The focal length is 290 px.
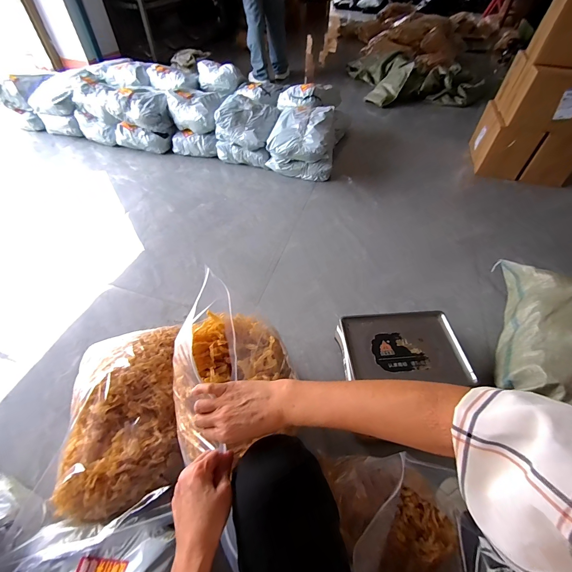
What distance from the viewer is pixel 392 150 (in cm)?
172.5

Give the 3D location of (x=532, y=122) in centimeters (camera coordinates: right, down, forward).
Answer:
(122.7, -81.7, 145.4)

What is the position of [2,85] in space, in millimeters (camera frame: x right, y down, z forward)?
(-1579, -1114, 1625)

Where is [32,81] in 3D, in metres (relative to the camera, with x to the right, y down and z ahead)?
(-1.483, -1.196, 1.703)

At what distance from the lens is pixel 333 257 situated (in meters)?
1.206

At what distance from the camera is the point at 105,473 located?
1.861 ft

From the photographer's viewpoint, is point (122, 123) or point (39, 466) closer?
point (39, 466)

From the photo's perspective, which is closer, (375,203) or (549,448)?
(549,448)

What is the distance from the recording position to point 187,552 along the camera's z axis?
1.042 ft

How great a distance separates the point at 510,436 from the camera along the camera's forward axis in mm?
228

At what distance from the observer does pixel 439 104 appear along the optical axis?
2301 mm

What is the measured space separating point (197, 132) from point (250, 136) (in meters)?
0.316

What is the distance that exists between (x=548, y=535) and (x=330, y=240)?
113.9cm

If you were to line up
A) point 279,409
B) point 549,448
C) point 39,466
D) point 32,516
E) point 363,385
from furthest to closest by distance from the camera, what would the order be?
point 39,466
point 32,516
point 279,409
point 363,385
point 549,448

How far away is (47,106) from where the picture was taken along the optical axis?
163.2 centimetres

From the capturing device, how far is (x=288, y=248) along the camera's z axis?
1211mm

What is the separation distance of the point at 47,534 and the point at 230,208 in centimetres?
122.8

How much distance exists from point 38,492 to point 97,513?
22.9cm

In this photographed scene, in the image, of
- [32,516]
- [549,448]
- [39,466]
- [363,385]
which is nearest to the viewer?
[549,448]

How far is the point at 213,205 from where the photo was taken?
1422 mm

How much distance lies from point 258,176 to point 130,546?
5.031 ft

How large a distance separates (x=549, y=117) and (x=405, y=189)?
74.5cm

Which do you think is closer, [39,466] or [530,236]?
[39,466]
